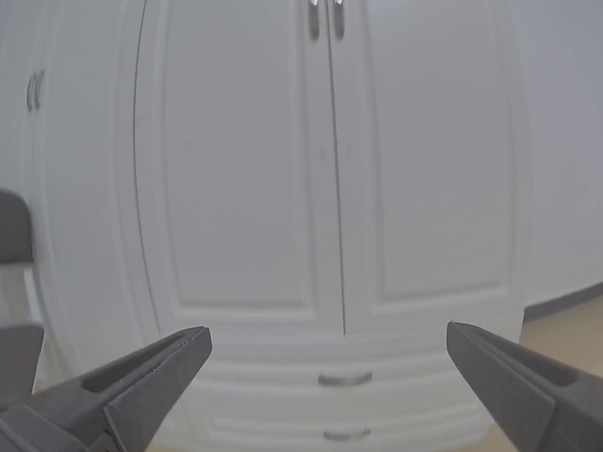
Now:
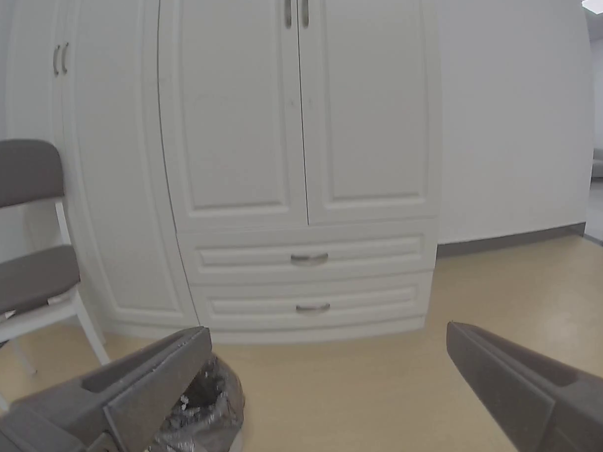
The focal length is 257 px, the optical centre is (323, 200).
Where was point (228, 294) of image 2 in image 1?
[231, 413]
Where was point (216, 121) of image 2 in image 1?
[208, 184]
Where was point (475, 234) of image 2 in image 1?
[532, 299]
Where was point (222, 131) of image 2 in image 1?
[217, 199]
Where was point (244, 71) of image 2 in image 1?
[249, 109]
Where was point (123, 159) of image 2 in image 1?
[91, 228]
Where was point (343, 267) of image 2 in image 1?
[393, 387]
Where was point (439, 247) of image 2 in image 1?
hidden
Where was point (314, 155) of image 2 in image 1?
[356, 236]
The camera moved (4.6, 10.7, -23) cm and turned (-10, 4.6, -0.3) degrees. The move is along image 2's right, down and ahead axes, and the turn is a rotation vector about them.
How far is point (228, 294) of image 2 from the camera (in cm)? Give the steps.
Match in image 1: (231, 413)
Lens distortion: too large to triangulate
Estimated depth ≈ 76.4 cm
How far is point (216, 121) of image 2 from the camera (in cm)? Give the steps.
Match in image 1: (208, 184)
Lens distortion: too large to triangulate
Estimated depth ≈ 63.9 cm
